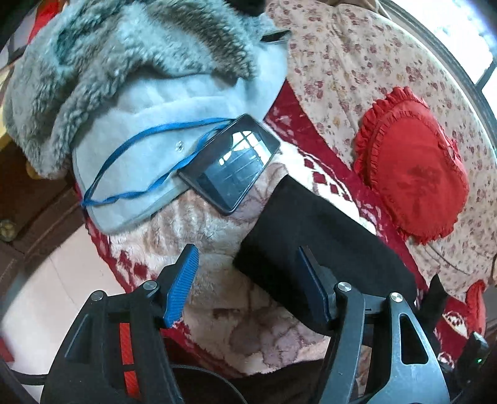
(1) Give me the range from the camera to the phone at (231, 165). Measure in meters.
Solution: about 0.224 meters
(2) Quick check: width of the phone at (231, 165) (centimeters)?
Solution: about 7.6 centimeters
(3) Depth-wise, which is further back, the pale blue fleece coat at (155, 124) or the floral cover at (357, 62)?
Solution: the floral cover
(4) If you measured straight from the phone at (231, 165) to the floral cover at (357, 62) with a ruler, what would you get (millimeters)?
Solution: about 571 millimeters
